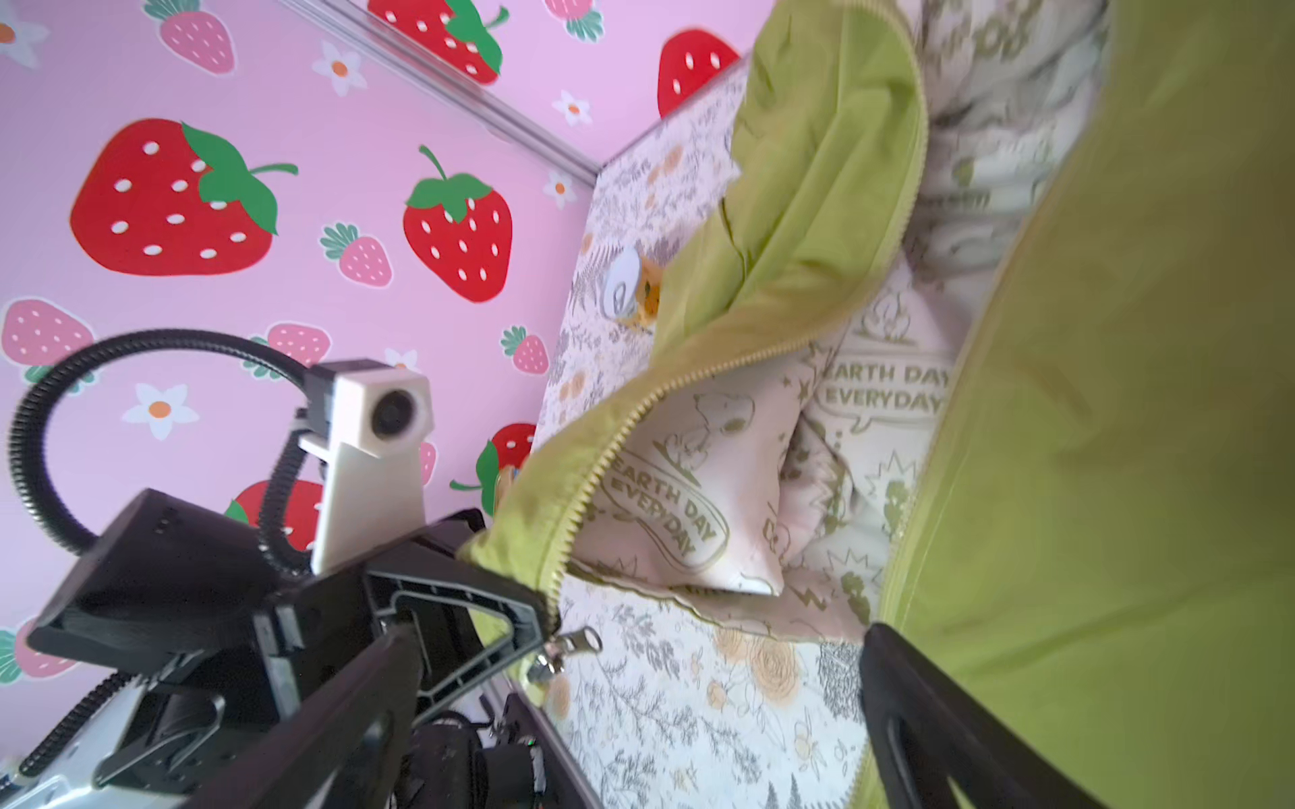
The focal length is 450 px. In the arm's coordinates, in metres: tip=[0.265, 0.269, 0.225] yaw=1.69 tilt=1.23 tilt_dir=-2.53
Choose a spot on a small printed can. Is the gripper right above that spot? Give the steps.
Small printed can: at (631, 284)
Spot straight below the gripper: (969, 658)
Error right in the picture ≈ -0.196 m
Error up in the picture ≈ 0.317 m
Picture right, in the arm's axes = (cos(yaw), sin(yaw)) = (cos(1.69), sin(1.69)) = (-0.119, 0.993)
Picture up, in the arm's axes = (-sin(yaw), cos(yaw)) = (-0.993, -0.119)
Move = error right · picture right + error up · picture up = -0.196 · (-0.119, 0.993) + 0.317 · (-0.993, -0.119) = (-0.291, -0.232) m
Target = tip + move = (0.265, 0.269) + (-0.291, -0.232) = (-0.026, 0.037) m
Length of the move = √((-0.291)² + (-0.232)²) = 0.372 m
Lined up (within 0.02 m)? 0.372 ≥ 0.02, so no
